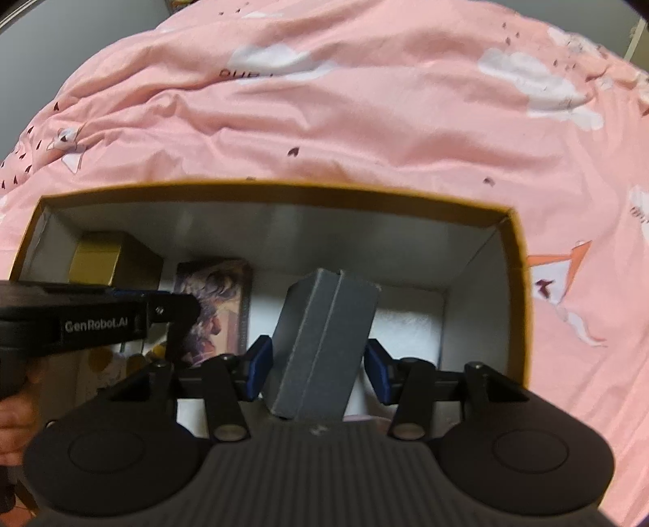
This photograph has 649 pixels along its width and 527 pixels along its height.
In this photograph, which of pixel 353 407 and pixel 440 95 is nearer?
pixel 353 407

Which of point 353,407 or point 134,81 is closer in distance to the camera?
point 353,407

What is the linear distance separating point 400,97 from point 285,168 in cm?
13.5

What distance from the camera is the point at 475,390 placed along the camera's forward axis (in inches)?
2.76

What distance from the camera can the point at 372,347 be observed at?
0.403 ft

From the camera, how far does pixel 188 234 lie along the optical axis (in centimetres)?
17.5

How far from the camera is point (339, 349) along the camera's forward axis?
0.12 meters

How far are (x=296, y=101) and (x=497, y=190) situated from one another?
0.21m

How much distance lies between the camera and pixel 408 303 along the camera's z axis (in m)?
0.20

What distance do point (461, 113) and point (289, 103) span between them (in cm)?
17.5

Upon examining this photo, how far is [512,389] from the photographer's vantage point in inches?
2.66

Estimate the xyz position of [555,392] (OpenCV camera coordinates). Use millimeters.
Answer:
(148, 75, 137)

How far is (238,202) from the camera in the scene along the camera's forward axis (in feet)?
0.43

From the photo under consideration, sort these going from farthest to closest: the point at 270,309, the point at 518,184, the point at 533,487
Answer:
the point at 518,184
the point at 270,309
the point at 533,487

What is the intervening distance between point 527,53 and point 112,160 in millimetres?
590

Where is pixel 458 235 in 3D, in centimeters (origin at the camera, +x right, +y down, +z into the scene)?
(6.2, -1.7, 12.5)

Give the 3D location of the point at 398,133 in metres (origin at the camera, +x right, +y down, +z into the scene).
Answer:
(0.071, -0.126, 0.250)

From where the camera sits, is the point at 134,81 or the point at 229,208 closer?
the point at 229,208

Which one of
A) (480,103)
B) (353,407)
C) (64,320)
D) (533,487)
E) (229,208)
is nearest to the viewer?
(533,487)

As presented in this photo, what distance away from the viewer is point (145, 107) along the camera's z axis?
277mm

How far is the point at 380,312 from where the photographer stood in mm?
199

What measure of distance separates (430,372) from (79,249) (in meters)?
0.25

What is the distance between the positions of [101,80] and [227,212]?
34.7cm
